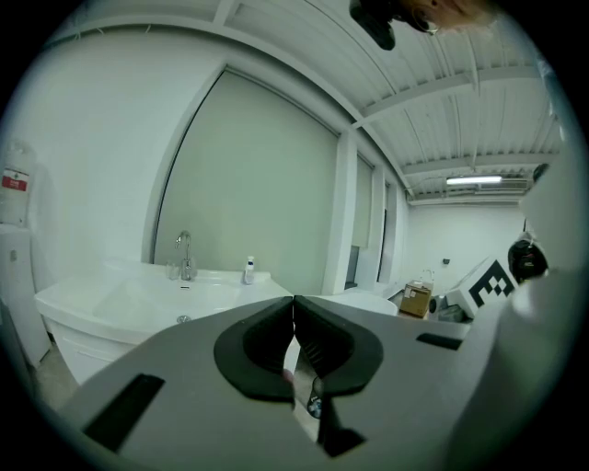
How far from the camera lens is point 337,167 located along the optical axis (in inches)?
58.13

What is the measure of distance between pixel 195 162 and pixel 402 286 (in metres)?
4.46

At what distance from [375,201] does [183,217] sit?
2358 millimetres

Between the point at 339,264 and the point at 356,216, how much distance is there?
0.79 m

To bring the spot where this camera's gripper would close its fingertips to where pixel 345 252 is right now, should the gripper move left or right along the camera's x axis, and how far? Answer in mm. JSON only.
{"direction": "right", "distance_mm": 542}

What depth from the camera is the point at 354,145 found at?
1.47m

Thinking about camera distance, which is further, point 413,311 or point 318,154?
point 413,311

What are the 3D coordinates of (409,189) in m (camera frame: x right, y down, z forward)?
(2.791, -1.080, 2.651)

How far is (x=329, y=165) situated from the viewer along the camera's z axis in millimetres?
1416

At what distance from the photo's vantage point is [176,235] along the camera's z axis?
675 mm

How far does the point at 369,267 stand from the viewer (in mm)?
1944

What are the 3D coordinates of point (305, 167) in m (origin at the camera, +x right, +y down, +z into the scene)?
(0.112, -0.616, 1.212)

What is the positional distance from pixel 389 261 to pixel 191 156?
3.17m

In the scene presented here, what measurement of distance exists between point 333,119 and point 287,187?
3.544ft

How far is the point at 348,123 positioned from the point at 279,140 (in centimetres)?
103.0

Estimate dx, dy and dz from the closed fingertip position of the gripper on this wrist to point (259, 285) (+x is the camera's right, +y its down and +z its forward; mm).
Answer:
(-200, 240, 639)

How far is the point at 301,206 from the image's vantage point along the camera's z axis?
120.5 centimetres

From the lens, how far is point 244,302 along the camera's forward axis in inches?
23.07

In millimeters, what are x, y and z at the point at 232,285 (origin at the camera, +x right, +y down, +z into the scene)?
(-319, 272, 674)

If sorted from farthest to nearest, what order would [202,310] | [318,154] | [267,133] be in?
1. [318,154]
2. [267,133]
3. [202,310]

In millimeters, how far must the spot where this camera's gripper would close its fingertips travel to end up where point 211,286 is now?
666

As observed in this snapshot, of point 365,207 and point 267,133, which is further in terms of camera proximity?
point 365,207

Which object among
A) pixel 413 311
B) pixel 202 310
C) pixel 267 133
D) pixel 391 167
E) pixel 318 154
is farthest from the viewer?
pixel 391 167

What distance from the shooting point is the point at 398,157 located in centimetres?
196.1

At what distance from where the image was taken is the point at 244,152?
886 millimetres

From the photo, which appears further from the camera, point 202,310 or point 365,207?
point 365,207

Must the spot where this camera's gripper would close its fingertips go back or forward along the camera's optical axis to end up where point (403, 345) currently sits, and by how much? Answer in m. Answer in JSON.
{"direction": "back", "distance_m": 0.068}
